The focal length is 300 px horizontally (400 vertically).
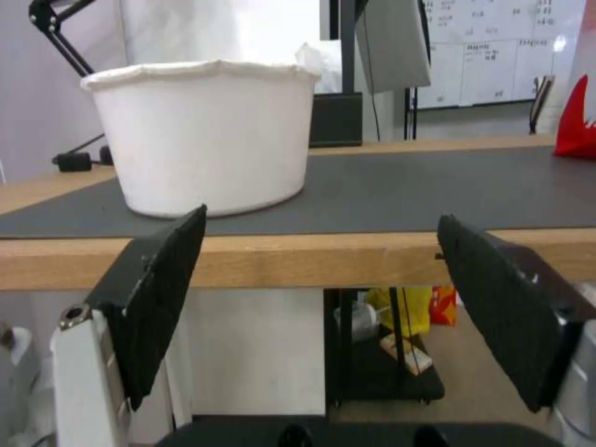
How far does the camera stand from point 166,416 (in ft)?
3.280

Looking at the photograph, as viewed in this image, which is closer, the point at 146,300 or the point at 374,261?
the point at 146,300

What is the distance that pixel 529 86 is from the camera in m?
2.579

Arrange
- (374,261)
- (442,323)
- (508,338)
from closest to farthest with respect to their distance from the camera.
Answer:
(508,338) → (374,261) → (442,323)

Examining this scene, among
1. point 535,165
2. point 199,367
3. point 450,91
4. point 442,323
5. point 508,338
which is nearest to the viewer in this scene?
point 508,338

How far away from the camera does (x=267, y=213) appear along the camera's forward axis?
0.936 ft

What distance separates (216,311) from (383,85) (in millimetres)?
1511

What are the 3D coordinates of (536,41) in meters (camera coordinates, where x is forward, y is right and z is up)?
(2.491, 2.018, 1.164)

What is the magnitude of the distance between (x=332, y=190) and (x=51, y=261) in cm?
26.6

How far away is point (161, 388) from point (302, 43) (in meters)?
0.908

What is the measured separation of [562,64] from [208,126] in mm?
3439

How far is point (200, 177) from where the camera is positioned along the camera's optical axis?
10.07 inches

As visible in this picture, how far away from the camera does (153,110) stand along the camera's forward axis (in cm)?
23.4

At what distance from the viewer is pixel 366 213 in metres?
0.272

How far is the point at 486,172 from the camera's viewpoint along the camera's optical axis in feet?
1.288

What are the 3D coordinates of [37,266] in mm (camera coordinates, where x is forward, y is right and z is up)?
(234, -205, -24)

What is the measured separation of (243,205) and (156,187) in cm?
7.5

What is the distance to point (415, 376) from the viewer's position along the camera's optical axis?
3.788 feet

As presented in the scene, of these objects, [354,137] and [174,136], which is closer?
[174,136]

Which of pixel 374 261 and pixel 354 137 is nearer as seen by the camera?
pixel 374 261

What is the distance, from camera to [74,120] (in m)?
0.860

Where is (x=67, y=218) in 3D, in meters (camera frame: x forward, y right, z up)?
(0.295, -0.229, 0.006)

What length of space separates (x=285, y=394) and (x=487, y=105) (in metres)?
2.660
